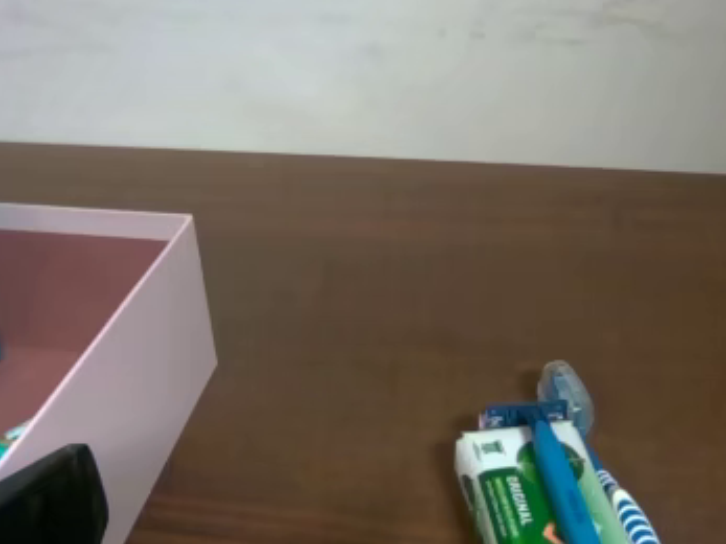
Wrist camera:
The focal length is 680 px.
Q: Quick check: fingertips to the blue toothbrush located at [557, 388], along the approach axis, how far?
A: 7.8 in
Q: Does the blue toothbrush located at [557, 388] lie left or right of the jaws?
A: Right
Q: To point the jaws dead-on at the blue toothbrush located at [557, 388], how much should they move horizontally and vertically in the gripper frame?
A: Right: 2.4 in, down: 5.3 in
